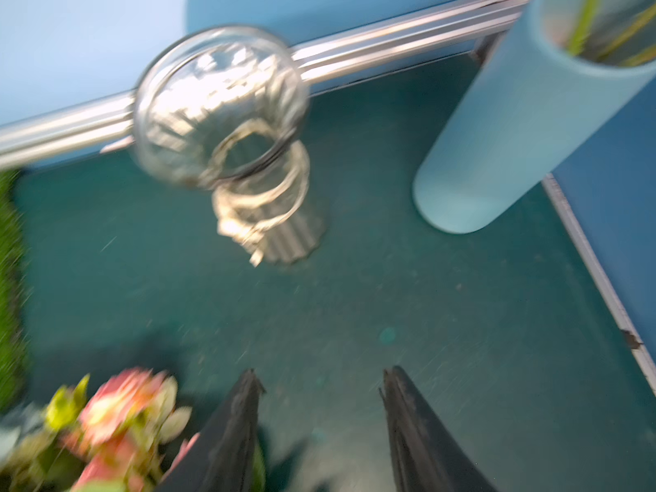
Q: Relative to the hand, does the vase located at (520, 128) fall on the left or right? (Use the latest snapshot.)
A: Right for the vase located at (520, 128).
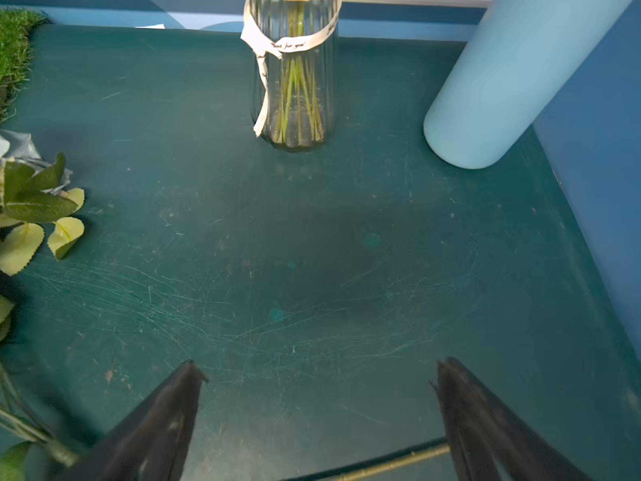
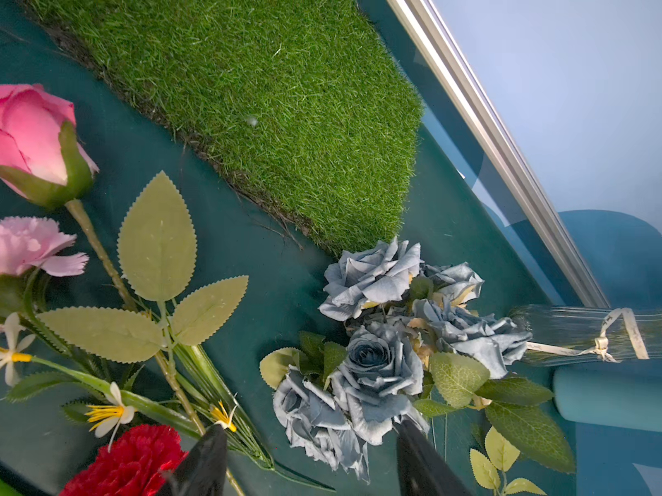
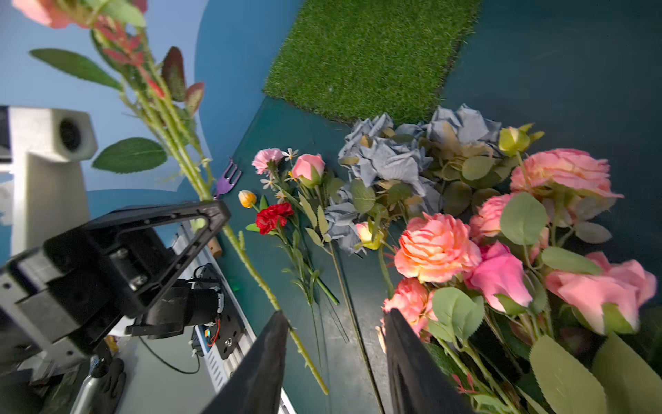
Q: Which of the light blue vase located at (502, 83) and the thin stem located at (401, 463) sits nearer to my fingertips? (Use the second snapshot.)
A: Should be the thin stem.
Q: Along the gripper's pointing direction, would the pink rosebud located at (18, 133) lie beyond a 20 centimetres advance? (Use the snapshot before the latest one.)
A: No.
